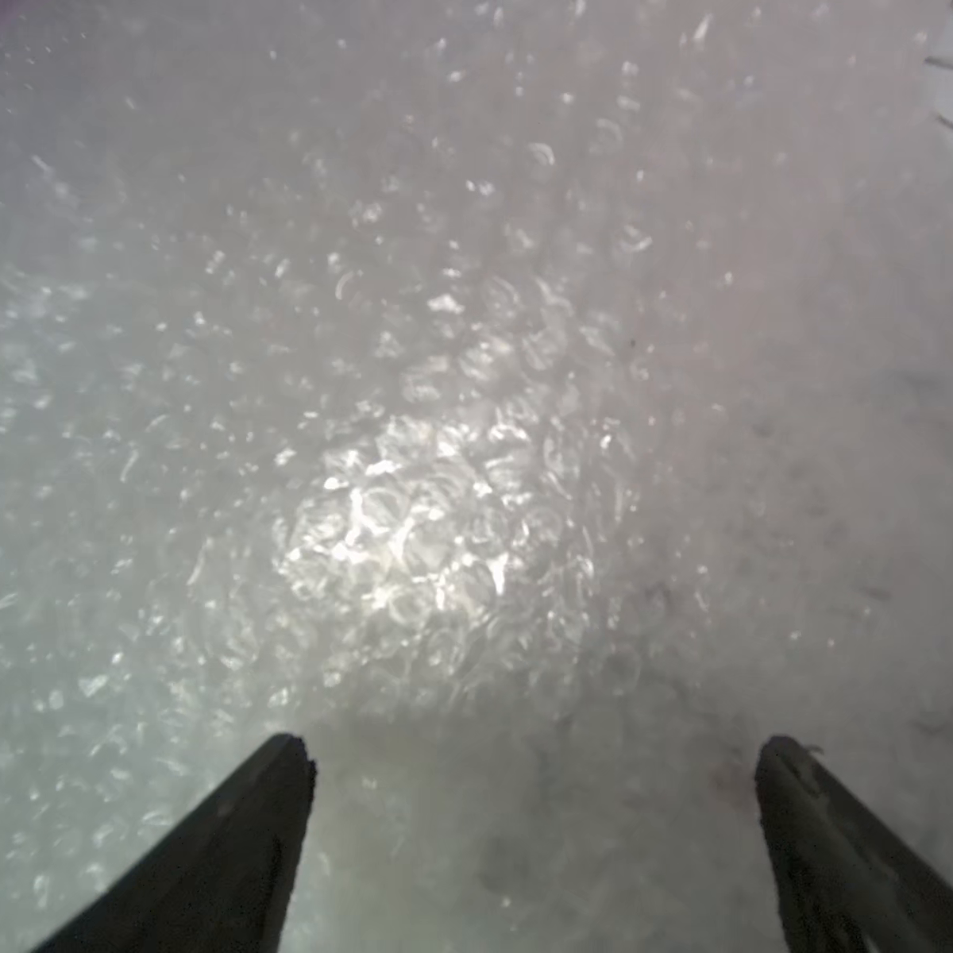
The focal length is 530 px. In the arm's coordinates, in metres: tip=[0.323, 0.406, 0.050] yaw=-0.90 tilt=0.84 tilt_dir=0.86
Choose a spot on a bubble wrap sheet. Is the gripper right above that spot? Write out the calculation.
Bubble wrap sheet: at (456, 388)
Going straight down, the gripper lands at: (561, 752)
Gap right in the picture ~ -0.028 m
Gap up in the picture ~ 0.087 m
Picture right, in the arm's axes = (cos(yaw), sin(yaw)) = (cos(-0.90), sin(-0.90)) = (0.622, -0.783)
Picture up, in the arm's axes = (-sin(yaw), cos(yaw)) = (0.783, 0.622)
Move = gap right * picture right + gap up * picture up = -0.028 * (0.622, -0.783) + 0.087 * (0.783, 0.622) = (0.051, 0.076) m
Goal = tip + move = (0.323, 0.406) + (0.051, 0.076) = (0.374, 0.482) m
Distance to move = sqrt(0.051**2 + 0.076**2) = 0.092 m
Lined up (within 0.02 m)? 0.092 >= 0.02, so no
